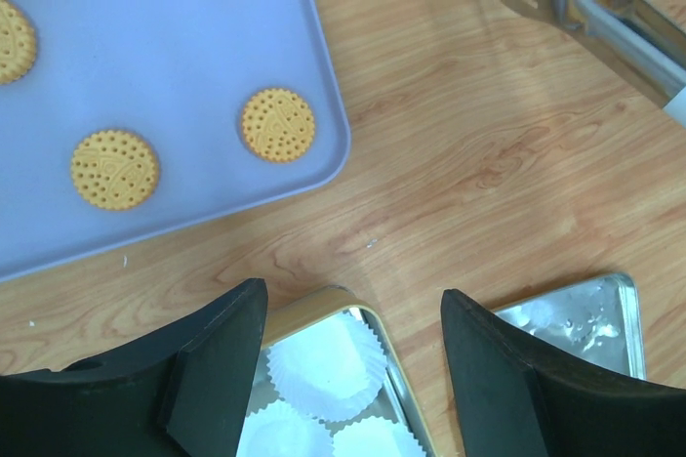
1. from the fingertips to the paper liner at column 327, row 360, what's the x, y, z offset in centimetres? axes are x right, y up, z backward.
(-1.7, -6.4, -13.6)
